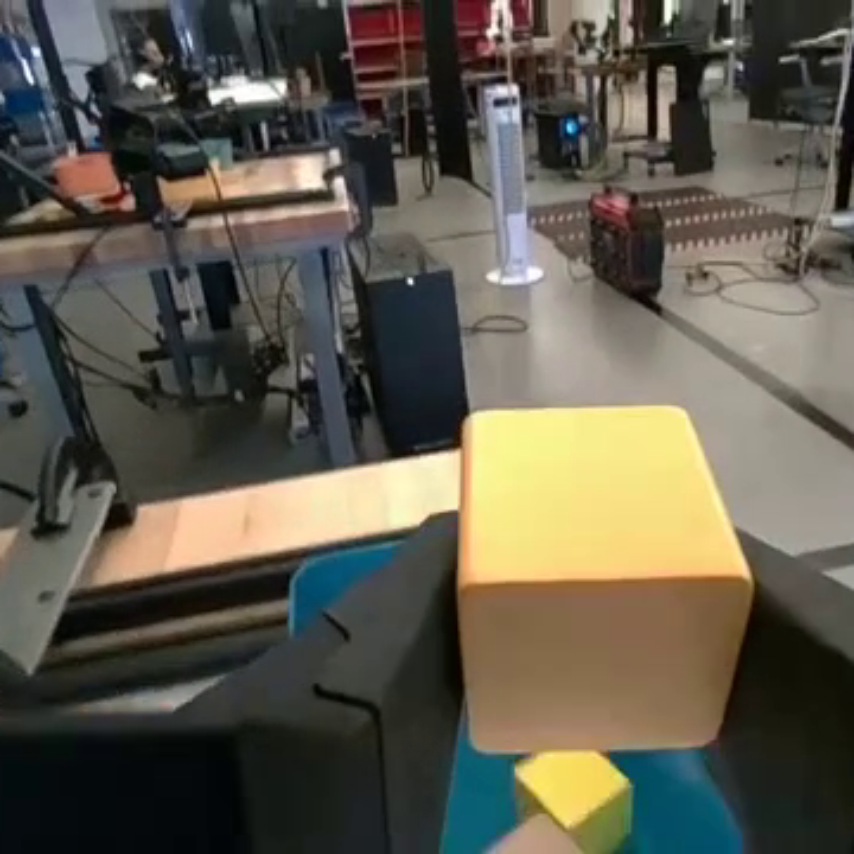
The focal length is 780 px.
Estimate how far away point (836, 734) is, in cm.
6.8
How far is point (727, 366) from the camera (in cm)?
272.5
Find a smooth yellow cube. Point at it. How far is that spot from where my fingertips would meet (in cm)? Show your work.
Where the fingertips would meet: at (567, 559), depth ≈ 10.9 cm
Smooth yellow cube: at (601, 570), depth ≈ 8.1 cm
Ahead = object depth - fingertip depth = 8.1 - 10.9 = -2.8 cm
Right of the fingertips ≈ 0.1 cm
Down from the fingertips ≈ -0.3 cm
Distance = sqrt(ahead^2 + right^2 + down^2) = sqrt((-2.8)^2 + 0.1^2 + (-0.3)^2) = 2.8 cm
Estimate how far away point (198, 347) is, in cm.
268.0
